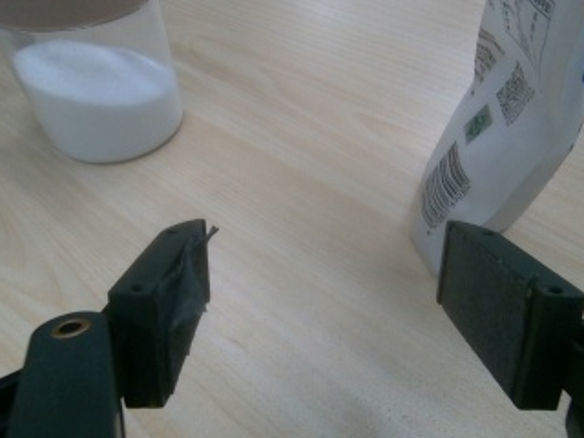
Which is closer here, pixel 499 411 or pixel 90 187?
pixel 499 411

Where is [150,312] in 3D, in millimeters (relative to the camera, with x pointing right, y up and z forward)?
(-23, -16, 65)

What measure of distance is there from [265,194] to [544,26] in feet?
0.456

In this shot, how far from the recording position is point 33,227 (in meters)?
0.196

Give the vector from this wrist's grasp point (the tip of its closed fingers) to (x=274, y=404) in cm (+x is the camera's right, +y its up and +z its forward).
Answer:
(-1.4, -6.2, 3.4)

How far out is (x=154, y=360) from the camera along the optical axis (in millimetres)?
68

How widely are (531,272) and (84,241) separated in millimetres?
187

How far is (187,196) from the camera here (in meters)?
0.210

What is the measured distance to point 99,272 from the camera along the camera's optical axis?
0.180 meters

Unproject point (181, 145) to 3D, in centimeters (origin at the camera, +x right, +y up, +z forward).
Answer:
(-6.6, 4.4, 23.6)

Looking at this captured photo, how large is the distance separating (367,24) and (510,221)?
24.6 centimetres

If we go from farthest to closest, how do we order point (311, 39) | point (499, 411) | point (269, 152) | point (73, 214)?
point (311, 39) → point (269, 152) → point (73, 214) → point (499, 411)

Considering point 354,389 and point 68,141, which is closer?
point 354,389

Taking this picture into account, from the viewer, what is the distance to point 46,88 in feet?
0.617

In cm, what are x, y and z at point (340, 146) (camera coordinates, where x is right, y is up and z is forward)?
(2.9, 4.3, 23.7)

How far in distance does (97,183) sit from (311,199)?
117 mm

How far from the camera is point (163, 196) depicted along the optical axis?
0.690 ft

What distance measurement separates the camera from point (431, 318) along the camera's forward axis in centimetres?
16.8

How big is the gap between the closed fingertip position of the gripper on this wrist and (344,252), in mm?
79

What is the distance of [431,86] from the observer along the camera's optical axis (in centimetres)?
27.9

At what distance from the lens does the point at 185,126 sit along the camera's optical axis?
0.247m

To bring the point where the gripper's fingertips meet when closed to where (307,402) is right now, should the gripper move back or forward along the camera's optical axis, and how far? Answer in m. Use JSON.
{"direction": "forward", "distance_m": 0.034}

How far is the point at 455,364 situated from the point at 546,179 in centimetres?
7.7

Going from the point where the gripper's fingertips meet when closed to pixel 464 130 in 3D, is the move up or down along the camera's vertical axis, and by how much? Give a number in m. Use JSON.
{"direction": "up", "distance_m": 0.043}

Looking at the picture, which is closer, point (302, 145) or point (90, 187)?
point (90, 187)

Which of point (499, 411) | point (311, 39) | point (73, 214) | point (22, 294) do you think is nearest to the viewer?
point (499, 411)

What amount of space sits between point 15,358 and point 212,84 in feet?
0.656
